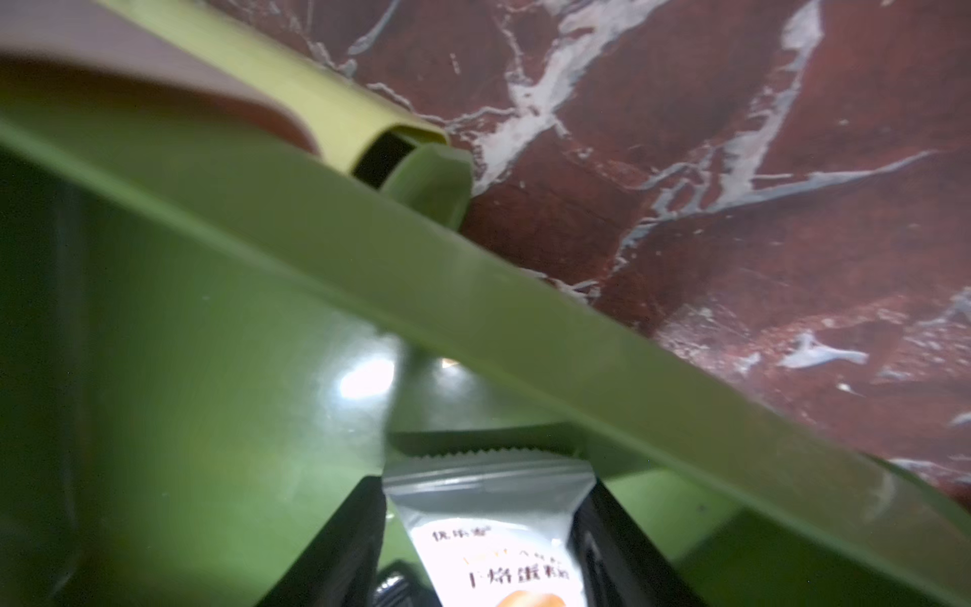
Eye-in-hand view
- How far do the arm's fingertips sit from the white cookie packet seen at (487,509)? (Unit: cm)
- 0.6 centimetres.
